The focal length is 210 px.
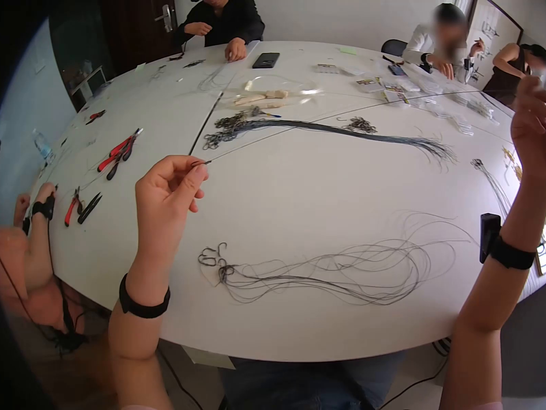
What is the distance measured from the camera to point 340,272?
262 millimetres

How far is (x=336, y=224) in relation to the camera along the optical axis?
11.54 inches

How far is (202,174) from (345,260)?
0.213m

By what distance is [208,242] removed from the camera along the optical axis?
0.300 m

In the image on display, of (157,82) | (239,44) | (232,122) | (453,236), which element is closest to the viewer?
(453,236)

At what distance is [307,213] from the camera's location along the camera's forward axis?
301mm

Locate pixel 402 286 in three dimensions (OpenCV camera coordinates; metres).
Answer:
(0.180, 0.117, 0.240)

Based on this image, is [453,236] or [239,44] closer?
[453,236]

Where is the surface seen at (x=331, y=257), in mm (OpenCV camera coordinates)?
(79, 73, 274)

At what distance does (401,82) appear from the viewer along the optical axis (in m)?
0.528

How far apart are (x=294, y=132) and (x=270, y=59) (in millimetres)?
476

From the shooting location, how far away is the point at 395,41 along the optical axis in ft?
3.308

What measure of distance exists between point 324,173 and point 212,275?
23.8cm

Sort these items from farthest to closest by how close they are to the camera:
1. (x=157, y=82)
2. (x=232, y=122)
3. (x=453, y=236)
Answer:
(x=157, y=82), (x=232, y=122), (x=453, y=236)

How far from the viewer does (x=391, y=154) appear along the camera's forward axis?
0.366m

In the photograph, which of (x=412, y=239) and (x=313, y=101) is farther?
(x=313, y=101)

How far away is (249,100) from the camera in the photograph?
493mm

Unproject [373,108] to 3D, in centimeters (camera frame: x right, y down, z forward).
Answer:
(25.7, -26.0, 47.0)

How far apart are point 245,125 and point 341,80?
36.8 centimetres

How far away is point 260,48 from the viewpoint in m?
0.767

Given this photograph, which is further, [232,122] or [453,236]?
[232,122]

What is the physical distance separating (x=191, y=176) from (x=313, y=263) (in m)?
0.188

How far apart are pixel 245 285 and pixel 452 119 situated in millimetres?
749
